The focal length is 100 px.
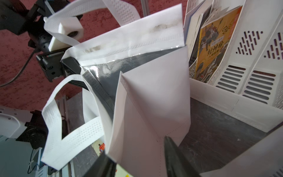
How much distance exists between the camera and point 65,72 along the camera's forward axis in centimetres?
20.4

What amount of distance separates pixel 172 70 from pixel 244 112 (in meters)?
0.313

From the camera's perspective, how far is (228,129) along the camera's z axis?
29.2cm

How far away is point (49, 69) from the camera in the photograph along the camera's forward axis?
0.622 ft

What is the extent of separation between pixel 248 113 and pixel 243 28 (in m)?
0.291

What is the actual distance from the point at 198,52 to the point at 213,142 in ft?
0.793

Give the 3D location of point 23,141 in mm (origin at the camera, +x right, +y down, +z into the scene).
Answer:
(-335, 148, 286)

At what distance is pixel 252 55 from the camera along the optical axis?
1.254ft

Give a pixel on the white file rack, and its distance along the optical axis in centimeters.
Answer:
[252, 61], 39.1 centimeters

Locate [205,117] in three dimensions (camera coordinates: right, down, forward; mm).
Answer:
(219, 94, 332)

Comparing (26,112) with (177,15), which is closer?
(177,15)

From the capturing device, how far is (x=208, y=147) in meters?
0.277

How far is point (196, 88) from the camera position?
13.57 inches

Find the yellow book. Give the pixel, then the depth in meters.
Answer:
(214,50), 0.331 meters

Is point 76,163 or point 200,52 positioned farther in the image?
point 76,163

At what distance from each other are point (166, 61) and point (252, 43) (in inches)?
18.87

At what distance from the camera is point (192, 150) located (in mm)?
282

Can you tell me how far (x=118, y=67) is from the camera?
0.475 ft

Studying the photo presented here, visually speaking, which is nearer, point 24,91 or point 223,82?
point 223,82
